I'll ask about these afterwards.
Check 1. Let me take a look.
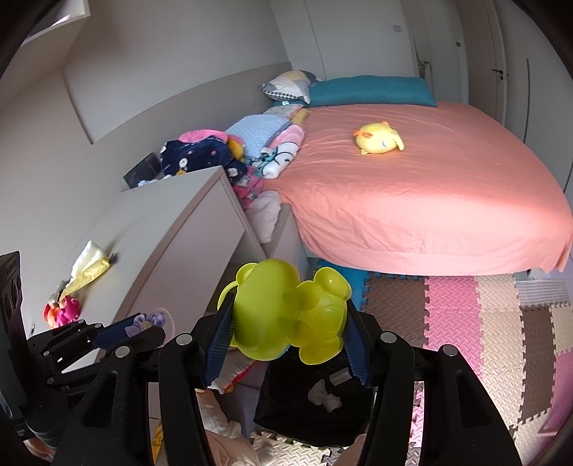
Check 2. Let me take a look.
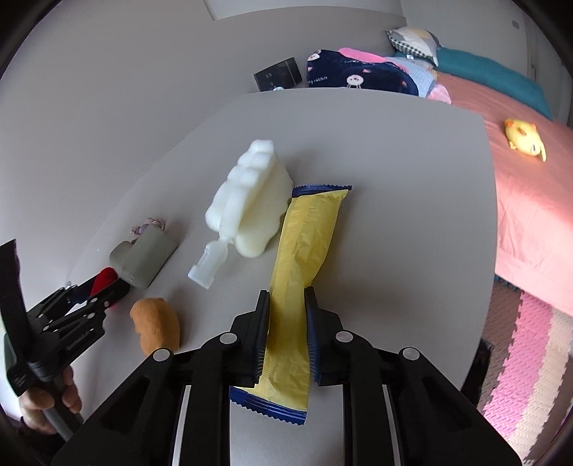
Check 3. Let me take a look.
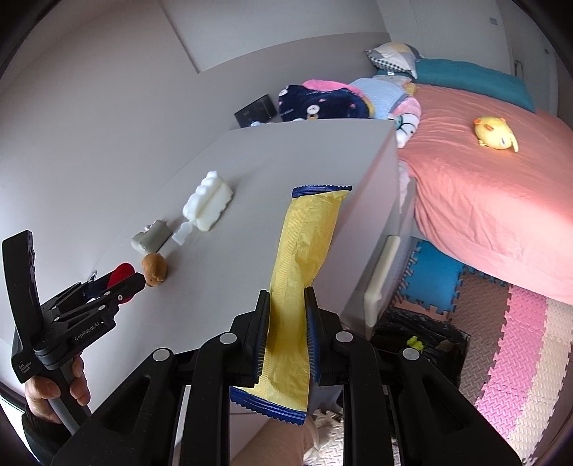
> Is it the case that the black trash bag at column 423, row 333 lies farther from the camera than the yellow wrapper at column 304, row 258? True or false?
true
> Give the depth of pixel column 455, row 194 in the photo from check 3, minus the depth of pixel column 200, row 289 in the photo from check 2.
16.3 inches
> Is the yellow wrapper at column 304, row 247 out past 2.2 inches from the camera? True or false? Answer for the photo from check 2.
true
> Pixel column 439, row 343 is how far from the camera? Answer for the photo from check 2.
3.5 inches
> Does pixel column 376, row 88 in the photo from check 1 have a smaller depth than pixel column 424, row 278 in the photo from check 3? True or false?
false
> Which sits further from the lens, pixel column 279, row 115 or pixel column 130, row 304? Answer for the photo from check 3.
pixel column 279, row 115
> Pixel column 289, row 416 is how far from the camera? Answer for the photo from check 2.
3.2 inches
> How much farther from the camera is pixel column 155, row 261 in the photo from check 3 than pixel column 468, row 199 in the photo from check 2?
4.7 inches
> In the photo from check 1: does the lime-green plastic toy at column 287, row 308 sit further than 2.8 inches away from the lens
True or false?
true
